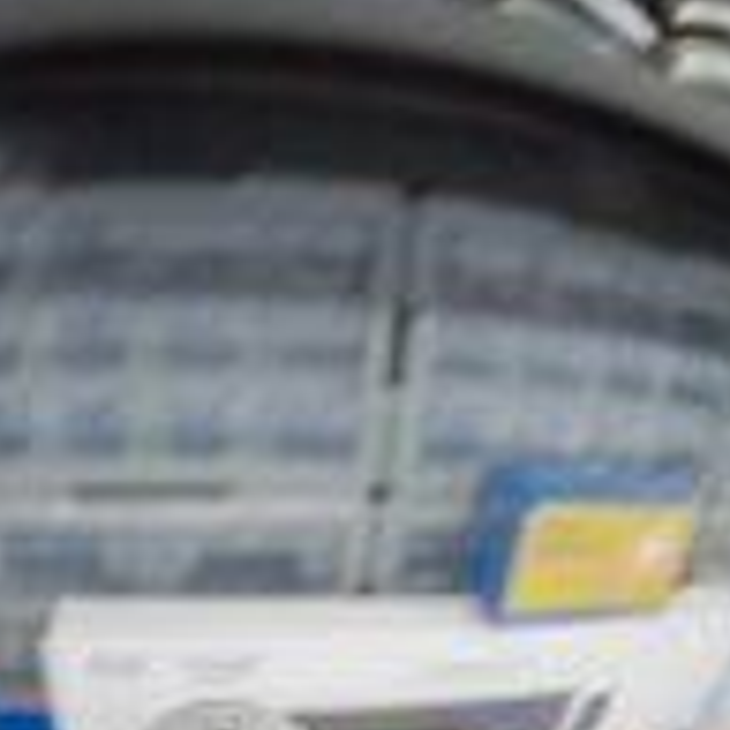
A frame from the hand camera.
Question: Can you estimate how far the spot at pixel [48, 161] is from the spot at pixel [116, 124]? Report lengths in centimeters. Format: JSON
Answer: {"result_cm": 5.9}

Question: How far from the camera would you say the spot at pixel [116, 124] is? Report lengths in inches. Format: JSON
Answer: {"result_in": 18.0}

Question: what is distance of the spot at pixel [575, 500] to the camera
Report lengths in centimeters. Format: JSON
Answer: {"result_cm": 36.6}

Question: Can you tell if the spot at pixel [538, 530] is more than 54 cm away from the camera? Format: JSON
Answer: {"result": false}

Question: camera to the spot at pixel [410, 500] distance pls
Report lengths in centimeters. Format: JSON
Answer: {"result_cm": 41.4}

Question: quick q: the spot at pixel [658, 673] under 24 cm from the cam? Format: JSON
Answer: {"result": false}

